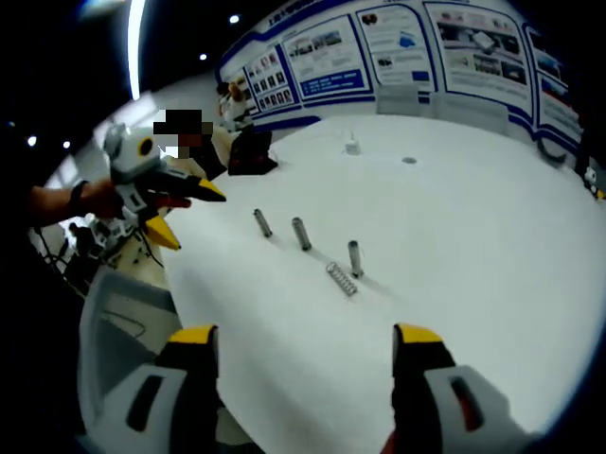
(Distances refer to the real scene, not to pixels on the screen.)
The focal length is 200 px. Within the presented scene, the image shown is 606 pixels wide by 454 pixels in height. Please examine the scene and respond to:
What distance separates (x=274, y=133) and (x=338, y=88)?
1.82m

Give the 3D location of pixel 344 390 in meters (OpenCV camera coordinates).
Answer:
(0.037, 0.154, 0.149)

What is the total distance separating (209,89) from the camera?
10.663 feet

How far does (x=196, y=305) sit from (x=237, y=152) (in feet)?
1.94

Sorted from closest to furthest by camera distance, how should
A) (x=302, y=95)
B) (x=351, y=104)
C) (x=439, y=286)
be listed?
(x=439, y=286)
(x=351, y=104)
(x=302, y=95)

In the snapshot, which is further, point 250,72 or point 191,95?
point 191,95

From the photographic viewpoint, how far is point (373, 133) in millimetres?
657

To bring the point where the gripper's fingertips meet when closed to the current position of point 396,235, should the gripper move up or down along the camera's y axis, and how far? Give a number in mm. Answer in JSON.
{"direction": "up", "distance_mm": 61}

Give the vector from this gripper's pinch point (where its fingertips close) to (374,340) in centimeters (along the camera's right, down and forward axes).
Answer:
(6.8, 5.1, 5.4)

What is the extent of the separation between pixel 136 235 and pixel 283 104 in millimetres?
3054

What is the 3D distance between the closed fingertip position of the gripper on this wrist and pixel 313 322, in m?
0.10

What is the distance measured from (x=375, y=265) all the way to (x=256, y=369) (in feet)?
0.66

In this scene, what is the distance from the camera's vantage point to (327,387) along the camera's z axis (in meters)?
0.16

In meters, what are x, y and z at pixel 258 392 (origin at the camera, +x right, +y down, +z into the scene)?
(-0.053, 0.174, 0.164)

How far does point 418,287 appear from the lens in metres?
0.21

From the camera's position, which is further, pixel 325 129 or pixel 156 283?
pixel 156 283

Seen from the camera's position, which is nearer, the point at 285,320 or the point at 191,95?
the point at 285,320

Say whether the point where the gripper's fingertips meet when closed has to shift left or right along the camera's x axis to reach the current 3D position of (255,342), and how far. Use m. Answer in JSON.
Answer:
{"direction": "left", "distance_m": 0.067}

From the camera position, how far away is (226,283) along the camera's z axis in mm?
302

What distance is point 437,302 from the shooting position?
18.4 cm

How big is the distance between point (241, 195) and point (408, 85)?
6.210ft

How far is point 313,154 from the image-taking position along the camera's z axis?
62.2 centimetres

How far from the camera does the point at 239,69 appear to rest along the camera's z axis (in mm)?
2658

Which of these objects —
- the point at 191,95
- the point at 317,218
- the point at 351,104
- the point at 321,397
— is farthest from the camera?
the point at 191,95

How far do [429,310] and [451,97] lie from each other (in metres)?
1.00

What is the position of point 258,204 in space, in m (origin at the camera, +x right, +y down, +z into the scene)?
(-0.113, -0.071, 0.465)

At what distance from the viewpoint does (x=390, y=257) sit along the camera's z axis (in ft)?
0.83
